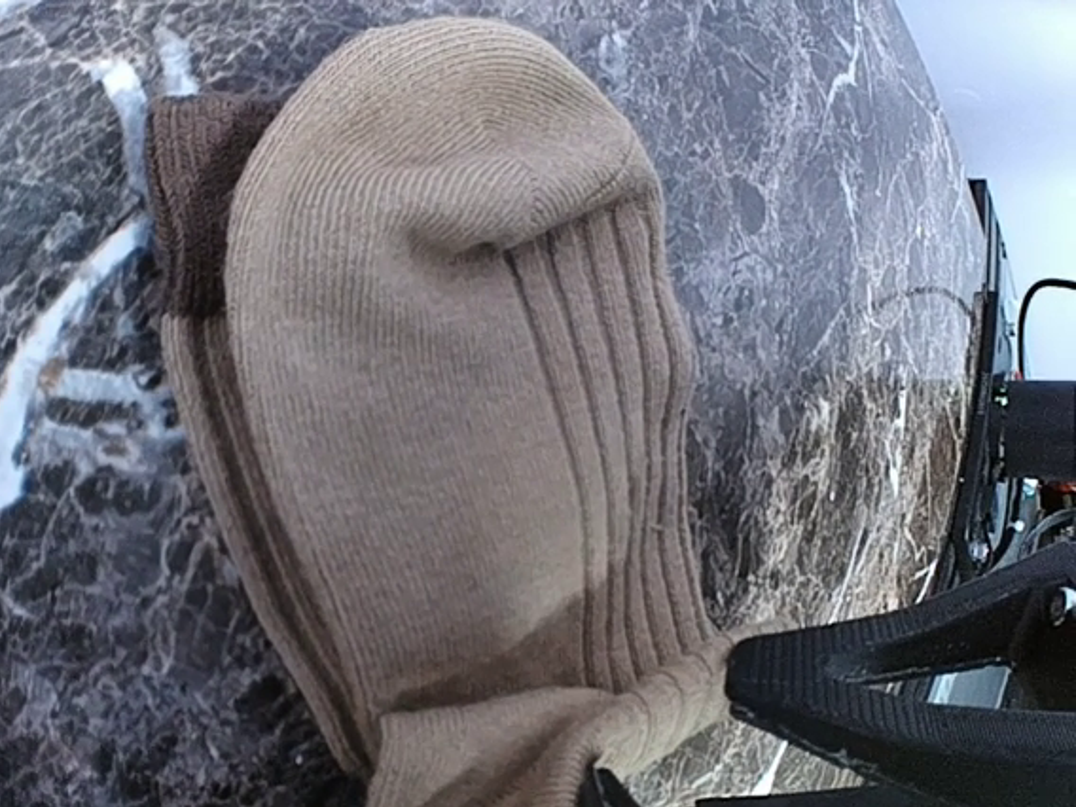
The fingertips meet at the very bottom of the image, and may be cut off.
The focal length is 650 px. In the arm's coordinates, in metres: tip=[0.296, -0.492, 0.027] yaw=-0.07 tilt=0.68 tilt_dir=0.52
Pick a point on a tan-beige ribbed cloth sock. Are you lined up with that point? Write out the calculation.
Tan-beige ribbed cloth sock: at (434, 379)
Going straight down, the gripper lands at: (469, 801)
Error right in the image ≈ -0.003 m
Error up in the image ≈ 0.065 m
Image right, in the arm's axes = (cos(yaw), sin(yaw)) = (cos(-0.07), sin(-0.07)) = (0.998, -0.070)
Image up, in the arm's axes = (-sin(yaw), cos(yaw)) = (0.070, 0.998)
Move = error right * image right + error up * image up = -0.003 * (0.998, -0.070) + 0.065 * (0.070, 0.998) = (0.002, 0.065) m
Target = tip + move = (0.296, -0.492) + (0.002, 0.065) = (0.298, -0.427) m
Length of the move = sqrt(0.002^2 + 0.065^2) = 0.065 m
Lined up (within 0.02 m)? 0.065 >= 0.02, so no
